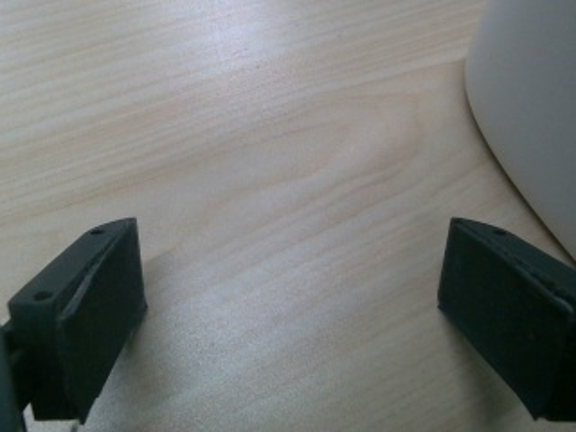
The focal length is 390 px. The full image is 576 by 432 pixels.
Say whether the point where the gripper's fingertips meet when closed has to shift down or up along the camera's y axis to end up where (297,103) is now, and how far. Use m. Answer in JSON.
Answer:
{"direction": "up", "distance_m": 0.049}

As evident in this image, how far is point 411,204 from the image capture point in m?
0.13

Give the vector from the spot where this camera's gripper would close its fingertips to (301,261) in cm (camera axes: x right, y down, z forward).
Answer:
(0.5, 0.6, 0.3)

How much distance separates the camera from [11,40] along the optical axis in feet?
0.49

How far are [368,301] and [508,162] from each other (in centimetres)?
6.4

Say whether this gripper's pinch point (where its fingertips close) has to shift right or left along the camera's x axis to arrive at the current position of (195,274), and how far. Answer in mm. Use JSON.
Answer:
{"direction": "left", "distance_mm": 26}

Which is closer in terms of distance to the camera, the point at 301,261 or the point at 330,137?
the point at 301,261

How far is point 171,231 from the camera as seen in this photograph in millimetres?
118

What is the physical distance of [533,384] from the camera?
7.2 centimetres

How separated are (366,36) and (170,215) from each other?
0.358 ft

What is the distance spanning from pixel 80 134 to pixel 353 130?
0.10m

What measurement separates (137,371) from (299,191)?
0.234ft

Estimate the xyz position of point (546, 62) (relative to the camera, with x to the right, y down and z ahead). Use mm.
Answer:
(57, -34, 92)

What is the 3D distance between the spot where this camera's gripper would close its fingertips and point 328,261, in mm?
15

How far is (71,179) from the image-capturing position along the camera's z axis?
123 millimetres

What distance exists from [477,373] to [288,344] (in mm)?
50

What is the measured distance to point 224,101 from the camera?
0.14 metres

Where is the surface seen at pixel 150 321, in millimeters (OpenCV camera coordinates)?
(-38, 29, 106)

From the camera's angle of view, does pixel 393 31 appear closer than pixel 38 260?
No

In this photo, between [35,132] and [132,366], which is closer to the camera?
[132,366]

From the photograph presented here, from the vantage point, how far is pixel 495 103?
4.46 inches

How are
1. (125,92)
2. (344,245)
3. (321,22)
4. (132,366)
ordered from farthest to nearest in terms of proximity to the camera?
1. (321,22)
2. (125,92)
3. (344,245)
4. (132,366)

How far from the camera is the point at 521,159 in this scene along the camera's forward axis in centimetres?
10.8

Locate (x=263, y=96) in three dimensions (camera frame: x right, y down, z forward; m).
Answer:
(-0.009, -0.044, 0.145)

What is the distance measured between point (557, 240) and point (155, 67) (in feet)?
0.47

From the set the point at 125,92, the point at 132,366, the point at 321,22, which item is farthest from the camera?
the point at 321,22

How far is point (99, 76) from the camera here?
5.64 inches
